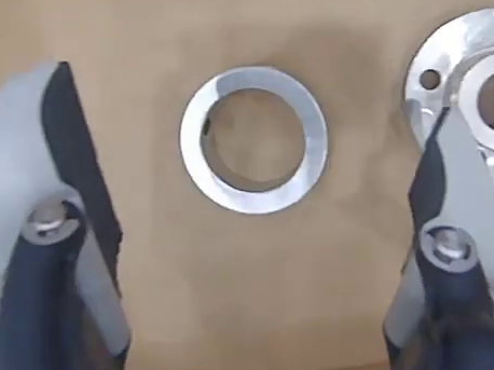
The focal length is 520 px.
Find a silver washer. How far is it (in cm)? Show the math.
Pixel: (232, 81)
Endpoints: (180, 140), (326, 140)
Apparent span = 326 - 180 = 146 px
Real span ~ 4.9 cm
Depth = focal length * real span / apparent span = 520 * 4.9 / 146 = 17.5 cm
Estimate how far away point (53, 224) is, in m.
0.08
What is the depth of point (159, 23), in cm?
18.9
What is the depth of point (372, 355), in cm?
18.6
